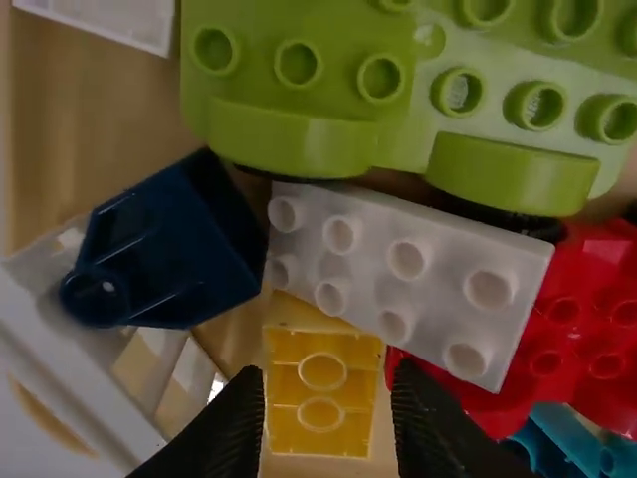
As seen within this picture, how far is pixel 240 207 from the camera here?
9.4cm

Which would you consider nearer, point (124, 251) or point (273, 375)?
point (124, 251)

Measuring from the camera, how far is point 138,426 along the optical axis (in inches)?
3.61

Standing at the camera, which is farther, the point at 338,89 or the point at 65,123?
the point at 65,123

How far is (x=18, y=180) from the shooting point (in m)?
0.104

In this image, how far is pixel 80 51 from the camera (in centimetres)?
9.6

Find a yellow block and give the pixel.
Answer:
[321, 393]

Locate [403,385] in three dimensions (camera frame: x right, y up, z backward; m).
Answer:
(0.016, -0.031, -0.083)

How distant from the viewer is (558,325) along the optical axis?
9.5 cm

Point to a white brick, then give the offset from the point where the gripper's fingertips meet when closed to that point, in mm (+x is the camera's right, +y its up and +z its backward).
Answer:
(398, 264), offset (15, 30, 13)

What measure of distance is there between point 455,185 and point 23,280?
90 millimetres

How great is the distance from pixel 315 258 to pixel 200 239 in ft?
0.086

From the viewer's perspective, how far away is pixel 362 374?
0.103 m

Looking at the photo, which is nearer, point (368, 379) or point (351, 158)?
point (351, 158)

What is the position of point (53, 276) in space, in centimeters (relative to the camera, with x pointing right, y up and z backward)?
(-6.0, -0.7, -8.4)

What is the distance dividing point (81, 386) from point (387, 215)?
7.8 cm

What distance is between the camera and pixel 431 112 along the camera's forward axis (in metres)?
0.078

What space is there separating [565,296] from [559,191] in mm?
30

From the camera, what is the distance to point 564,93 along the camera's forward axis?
76 mm
